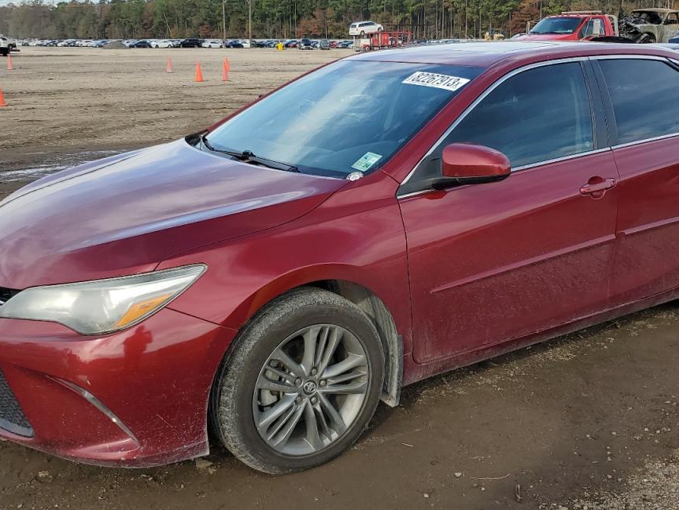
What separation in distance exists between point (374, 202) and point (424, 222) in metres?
0.24

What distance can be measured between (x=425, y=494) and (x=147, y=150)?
2.46 m

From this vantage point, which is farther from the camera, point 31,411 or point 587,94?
point 587,94

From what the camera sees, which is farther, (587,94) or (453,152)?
(587,94)

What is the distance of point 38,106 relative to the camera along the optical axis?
17.1m

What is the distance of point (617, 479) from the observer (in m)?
2.96

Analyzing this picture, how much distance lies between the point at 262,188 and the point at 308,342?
67 cm

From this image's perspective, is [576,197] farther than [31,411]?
Yes

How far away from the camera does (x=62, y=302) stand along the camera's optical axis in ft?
8.60

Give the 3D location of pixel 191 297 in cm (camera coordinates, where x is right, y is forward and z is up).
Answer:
(-51, 264, -15)

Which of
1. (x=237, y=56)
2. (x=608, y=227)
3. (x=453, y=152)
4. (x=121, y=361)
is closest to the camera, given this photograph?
(x=121, y=361)

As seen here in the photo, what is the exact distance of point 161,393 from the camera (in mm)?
2656

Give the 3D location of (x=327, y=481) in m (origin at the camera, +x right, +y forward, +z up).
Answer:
(-0.05, 2.98, -0.88)

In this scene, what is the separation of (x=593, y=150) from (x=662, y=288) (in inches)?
38.9

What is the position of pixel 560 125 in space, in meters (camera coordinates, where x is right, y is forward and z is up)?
(1.07, 3.68, 0.62)

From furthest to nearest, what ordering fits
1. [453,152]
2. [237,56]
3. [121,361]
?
1. [237,56]
2. [453,152]
3. [121,361]

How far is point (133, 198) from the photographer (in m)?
3.16

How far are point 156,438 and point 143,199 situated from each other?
0.98 meters

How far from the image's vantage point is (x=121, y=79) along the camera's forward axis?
89.8 ft

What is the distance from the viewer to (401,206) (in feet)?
10.2

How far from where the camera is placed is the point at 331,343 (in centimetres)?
298

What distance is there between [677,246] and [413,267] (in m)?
1.82

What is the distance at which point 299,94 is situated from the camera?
4163mm
